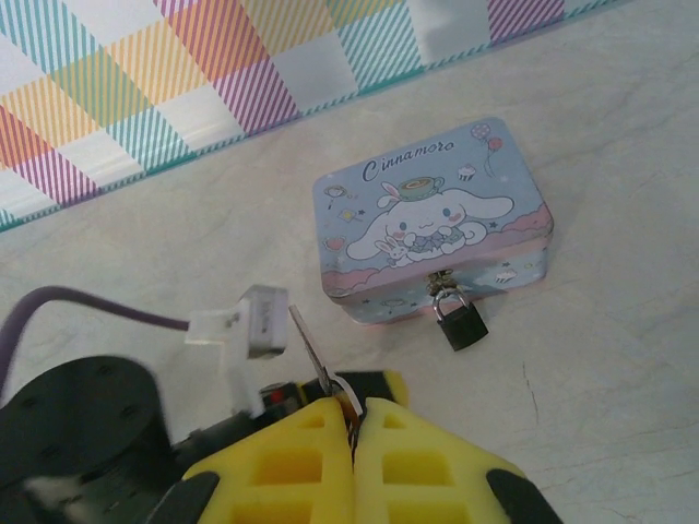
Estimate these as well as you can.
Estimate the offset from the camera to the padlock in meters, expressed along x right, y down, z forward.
(0.095, 0.051, 0.337)
